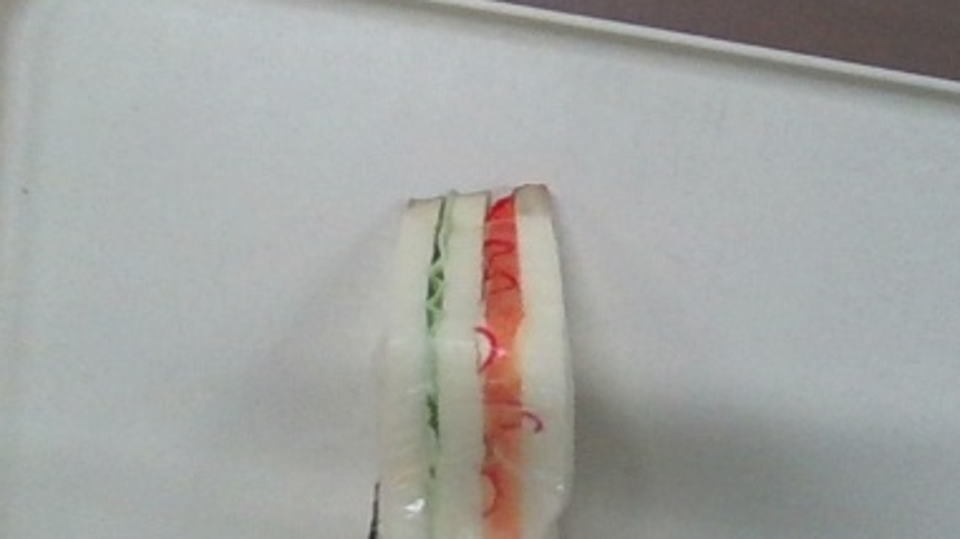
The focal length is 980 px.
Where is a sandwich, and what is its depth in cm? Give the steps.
Location: (477, 429)
Endpoints: (378, 422), (572, 430)
Size in the image = √((572 − 378)² + (430 − 422)²) = 194 px
Actual size ≈ 5.3 cm
Distance = focal length × actual size / size in the image = 980 × 5.3 / 194 = 26.8 cm
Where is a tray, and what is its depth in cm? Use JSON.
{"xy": [850, 389], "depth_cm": 31.7}
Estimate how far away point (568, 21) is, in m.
0.30
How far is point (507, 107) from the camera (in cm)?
30.4
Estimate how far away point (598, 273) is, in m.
0.31
